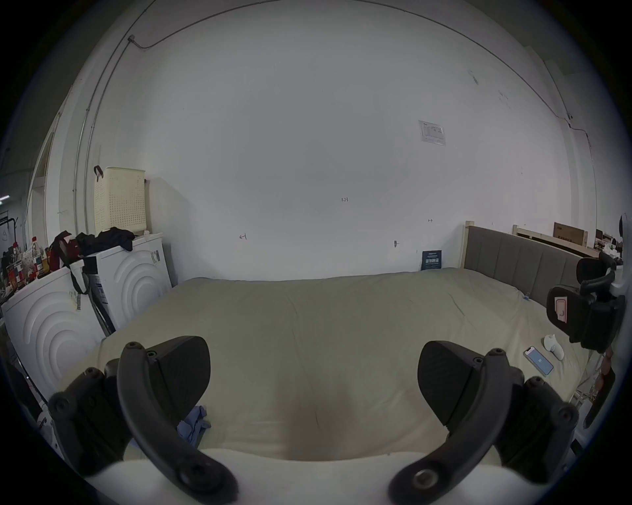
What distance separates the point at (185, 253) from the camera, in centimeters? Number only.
113.3
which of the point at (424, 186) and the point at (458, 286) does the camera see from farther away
point at (424, 186)
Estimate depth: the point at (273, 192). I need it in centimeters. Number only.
106.0
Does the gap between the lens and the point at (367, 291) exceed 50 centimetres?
yes
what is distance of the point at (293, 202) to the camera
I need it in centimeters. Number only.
107.6
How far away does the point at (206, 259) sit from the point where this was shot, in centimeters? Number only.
114.5
